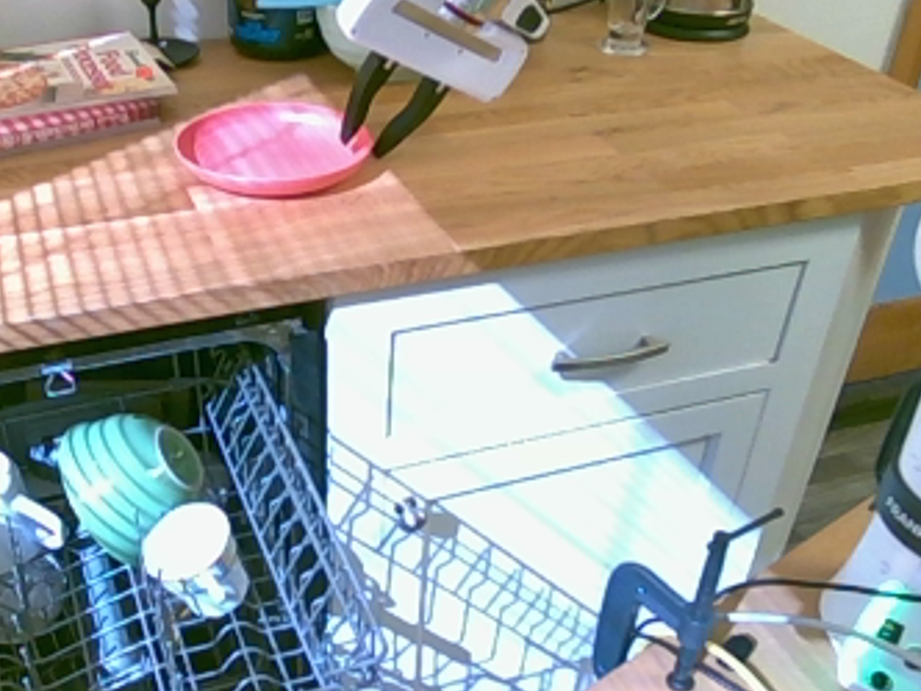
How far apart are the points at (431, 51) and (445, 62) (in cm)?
2.1
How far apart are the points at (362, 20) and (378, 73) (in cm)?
6.5
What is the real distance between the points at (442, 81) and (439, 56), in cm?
3.4
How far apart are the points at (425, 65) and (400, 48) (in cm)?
3.5
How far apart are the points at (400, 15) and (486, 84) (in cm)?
13.2
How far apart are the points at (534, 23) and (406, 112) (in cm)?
14.7
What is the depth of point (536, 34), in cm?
103.4
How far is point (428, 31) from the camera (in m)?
1.006
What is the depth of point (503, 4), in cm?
98.4
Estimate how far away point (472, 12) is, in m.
0.993
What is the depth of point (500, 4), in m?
0.981
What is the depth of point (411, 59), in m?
1.021
